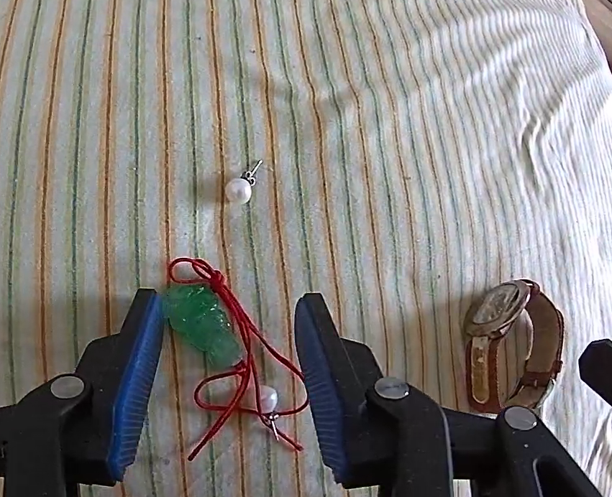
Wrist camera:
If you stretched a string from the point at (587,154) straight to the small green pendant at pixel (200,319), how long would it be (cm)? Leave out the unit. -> 28.7
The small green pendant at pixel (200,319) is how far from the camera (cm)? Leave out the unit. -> 12.8
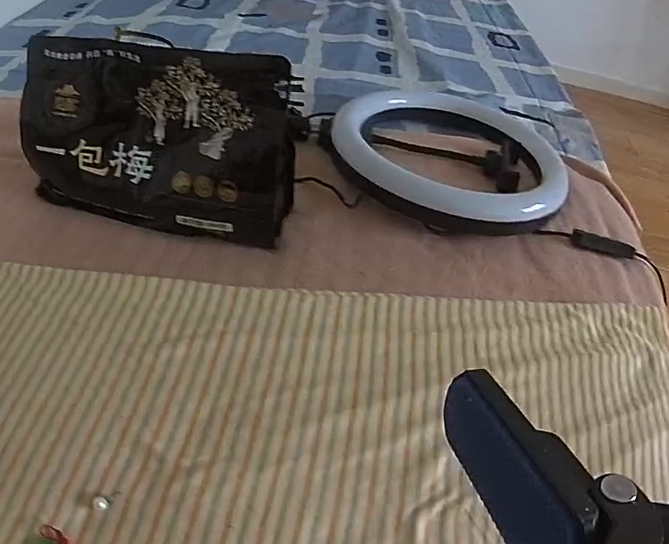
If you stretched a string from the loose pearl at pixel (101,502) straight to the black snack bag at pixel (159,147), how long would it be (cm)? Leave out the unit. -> 26.9
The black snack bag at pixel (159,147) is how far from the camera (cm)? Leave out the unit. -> 40.8
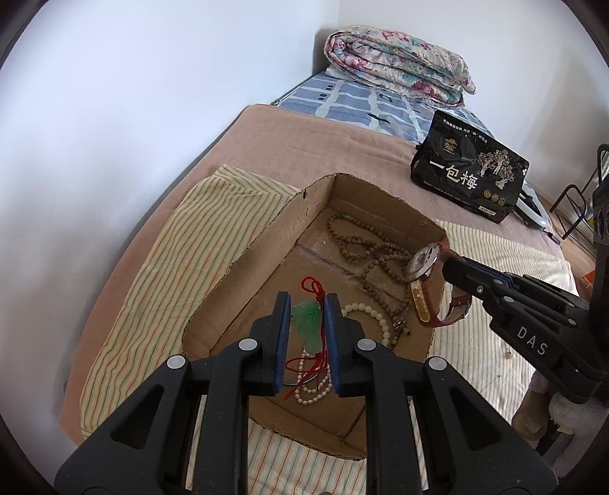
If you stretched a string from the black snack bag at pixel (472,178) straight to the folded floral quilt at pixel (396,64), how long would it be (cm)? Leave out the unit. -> 81.0
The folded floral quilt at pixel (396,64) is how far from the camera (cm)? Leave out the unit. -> 78.4
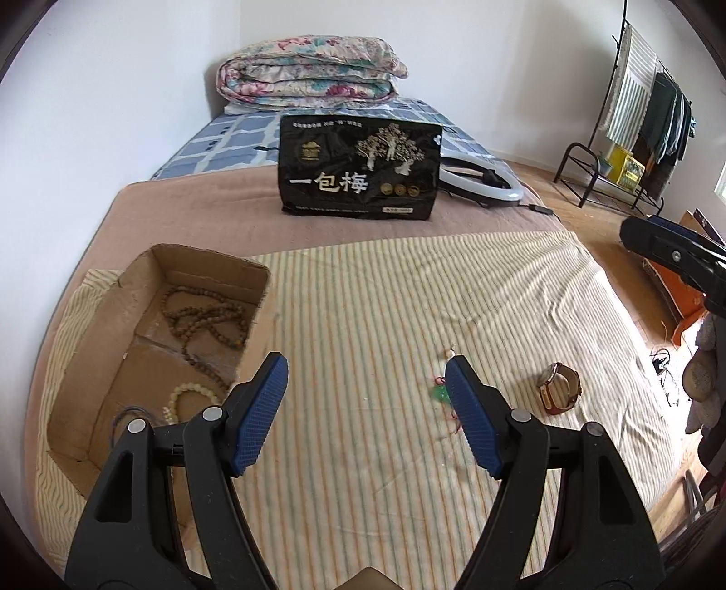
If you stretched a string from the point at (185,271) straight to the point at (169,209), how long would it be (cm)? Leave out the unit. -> 22.7
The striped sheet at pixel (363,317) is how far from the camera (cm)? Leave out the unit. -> 29.2
